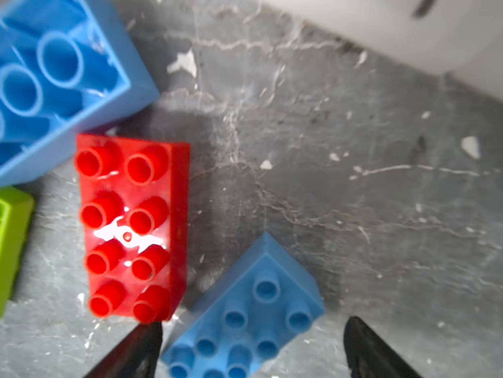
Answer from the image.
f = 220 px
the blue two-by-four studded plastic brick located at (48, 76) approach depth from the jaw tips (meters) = 0.012
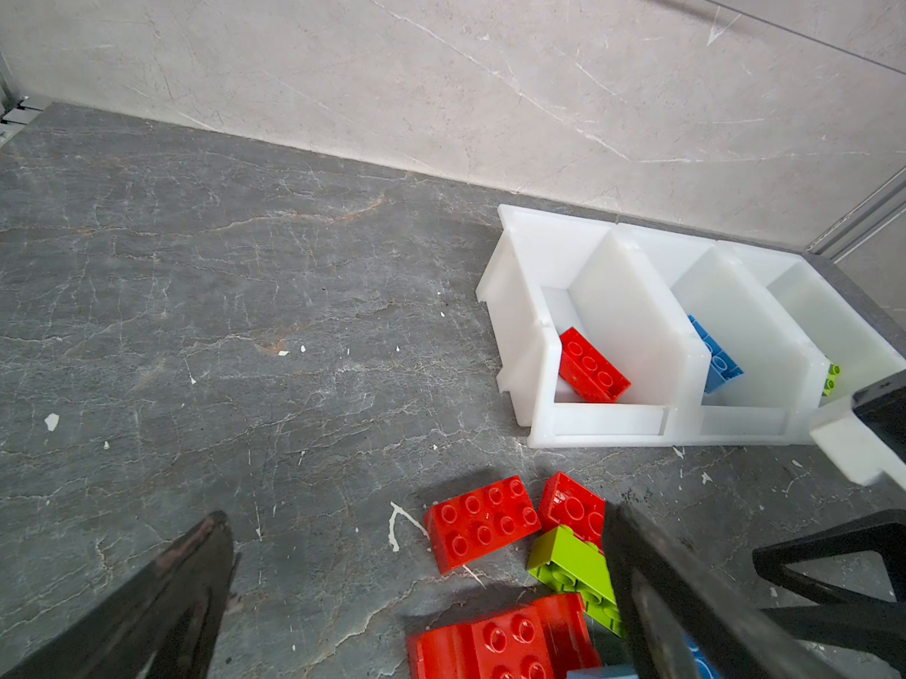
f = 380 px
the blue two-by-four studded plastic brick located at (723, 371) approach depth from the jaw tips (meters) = 0.208
